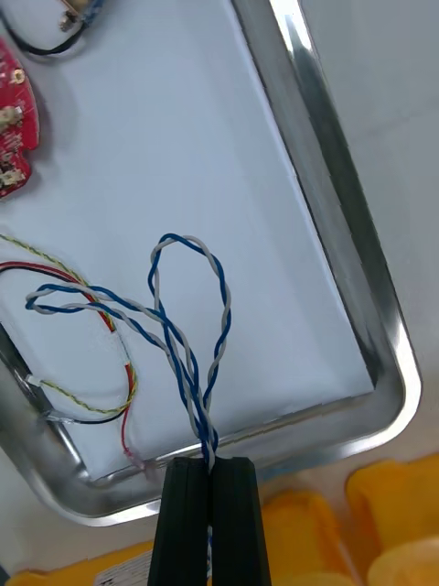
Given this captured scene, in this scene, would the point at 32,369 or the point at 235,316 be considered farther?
the point at 32,369

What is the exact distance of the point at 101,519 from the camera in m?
0.245

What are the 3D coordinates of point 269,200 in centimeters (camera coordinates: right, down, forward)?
(3.3, -5.3, 20.5)

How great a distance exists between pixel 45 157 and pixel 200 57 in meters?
0.102

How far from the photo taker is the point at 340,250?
0.199 m

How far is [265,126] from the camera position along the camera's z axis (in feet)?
0.636

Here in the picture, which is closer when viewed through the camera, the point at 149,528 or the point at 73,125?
the point at 73,125

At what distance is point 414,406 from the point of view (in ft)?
0.662

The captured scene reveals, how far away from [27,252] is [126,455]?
0.157 metres

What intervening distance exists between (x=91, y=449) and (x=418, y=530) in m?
0.214

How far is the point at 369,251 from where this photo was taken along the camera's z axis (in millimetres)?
180

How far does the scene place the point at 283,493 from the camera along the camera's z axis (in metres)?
0.267

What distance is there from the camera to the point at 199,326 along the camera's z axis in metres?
0.229

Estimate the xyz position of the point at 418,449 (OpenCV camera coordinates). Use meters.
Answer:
(0.144, 0.109, 0.250)

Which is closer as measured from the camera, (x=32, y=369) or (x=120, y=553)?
(x=32, y=369)

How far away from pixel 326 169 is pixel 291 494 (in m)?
0.227

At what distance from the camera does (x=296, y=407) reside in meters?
0.240
